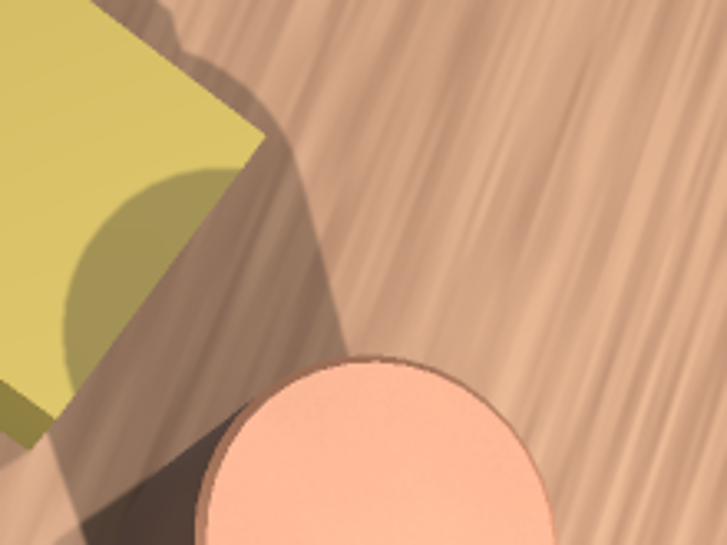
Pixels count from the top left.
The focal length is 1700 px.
camera-to-spot at (358, 67) distance: 11.0 inches
the spot at (378, 437) depth (from camera): 8.0 inches
the spot at (603, 117) distance from viewpoint: 11.5 inches
the spot at (378, 437) to the spot at (603, 117) dist: 4.2 inches
measured depth of the spot at (153, 104): 9.4 inches
d(the spot at (51, 242), the spot at (712, 378)): 4.6 inches
the spot at (464, 536) depth (from camera): 8.0 inches
the spot at (464, 536) to the spot at (153, 104) straight line: 3.0 inches
